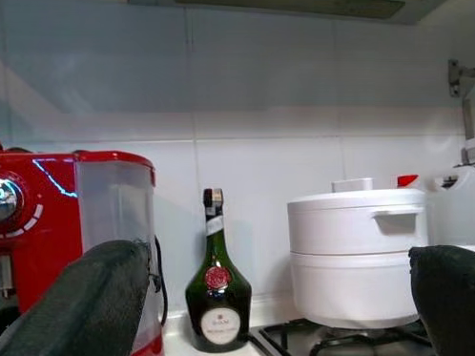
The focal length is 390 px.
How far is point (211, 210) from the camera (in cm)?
58.8
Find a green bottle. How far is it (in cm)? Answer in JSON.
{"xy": [217, 297], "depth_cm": 55.1}
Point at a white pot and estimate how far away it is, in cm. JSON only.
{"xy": [366, 250], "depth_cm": 46.8}
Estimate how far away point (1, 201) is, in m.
0.383
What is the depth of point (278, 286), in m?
0.691
